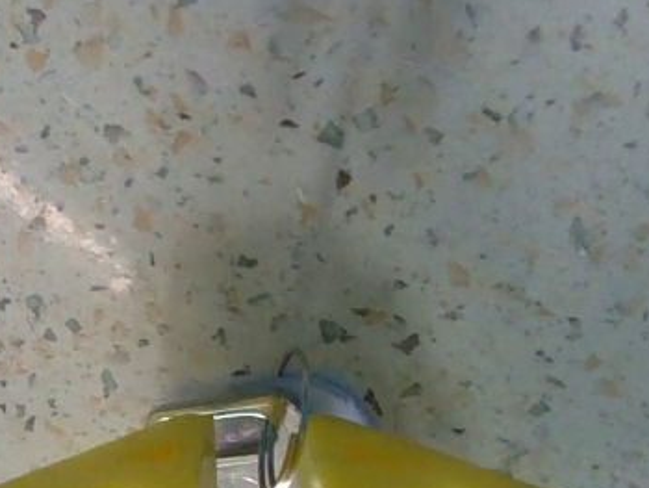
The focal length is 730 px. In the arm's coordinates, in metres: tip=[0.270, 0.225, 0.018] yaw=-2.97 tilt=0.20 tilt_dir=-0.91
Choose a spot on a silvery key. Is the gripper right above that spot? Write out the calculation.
Silvery key: at (280, 442)
Spot straight below the gripper: (260, 420)
Offset right in the image ≈ 0.002 m
Offset up in the image ≈ -0.003 m
Image right, in the arm's axes = (cos(yaw), sin(yaw)) = (cos(-2.97), sin(-2.97)) = (-0.985, -0.171)
Image up, in the arm's axes = (-sin(yaw), cos(yaw)) = (0.171, -0.985)
Move = offset right × image right + offset up × image up = 0.002 × (-0.985, -0.171) + (-0.003) × (0.171, -0.985) = (-0.002, 0.003) m
Goal = tip + move = (0.270, 0.225) + (-0.002, 0.003) = (0.268, 0.228) m
Length of the move = √((-0.002)² + 0.003²) = 0.004 m
Lined up (within 0.02 m)? 0.004 < 0.02, so yes
